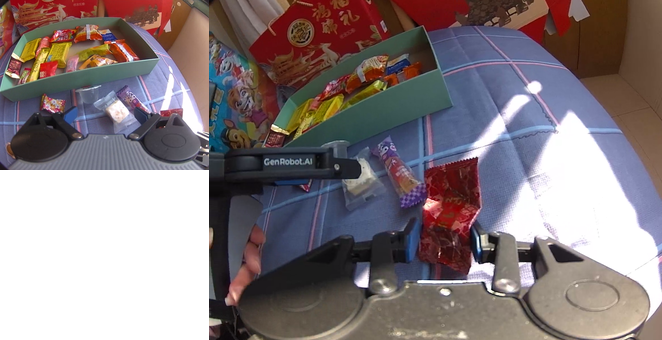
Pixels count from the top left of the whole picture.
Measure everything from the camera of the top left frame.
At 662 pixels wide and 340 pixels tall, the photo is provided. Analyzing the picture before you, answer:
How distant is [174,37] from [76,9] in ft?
4.077

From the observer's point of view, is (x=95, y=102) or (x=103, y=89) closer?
(x=95, y=102)

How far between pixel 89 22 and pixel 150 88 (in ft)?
0.957

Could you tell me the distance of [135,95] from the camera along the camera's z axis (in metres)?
0.208

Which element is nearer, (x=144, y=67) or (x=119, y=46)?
(x=144, y=67)

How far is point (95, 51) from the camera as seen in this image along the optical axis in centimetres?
22.7

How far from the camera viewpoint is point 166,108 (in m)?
0.195

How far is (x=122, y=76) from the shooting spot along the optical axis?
0.216 meters

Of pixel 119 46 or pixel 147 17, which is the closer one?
pixel 119 46

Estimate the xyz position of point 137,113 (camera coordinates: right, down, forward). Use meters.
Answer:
(0.043, 0.040, 0.121)

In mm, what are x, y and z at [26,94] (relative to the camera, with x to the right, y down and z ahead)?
(-168, 22, 154)

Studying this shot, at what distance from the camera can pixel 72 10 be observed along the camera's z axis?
0.247m

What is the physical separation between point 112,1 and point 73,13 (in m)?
0.208

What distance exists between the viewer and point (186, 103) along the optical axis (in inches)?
8.22

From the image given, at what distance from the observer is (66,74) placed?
15.2cm

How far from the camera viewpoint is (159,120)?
80 mm

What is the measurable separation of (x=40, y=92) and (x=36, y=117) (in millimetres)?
110

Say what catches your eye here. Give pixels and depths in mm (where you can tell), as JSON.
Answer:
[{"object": "clear-wrapped snack", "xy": [115, 111]}, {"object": "green box", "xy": [81, 80], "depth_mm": 178}]
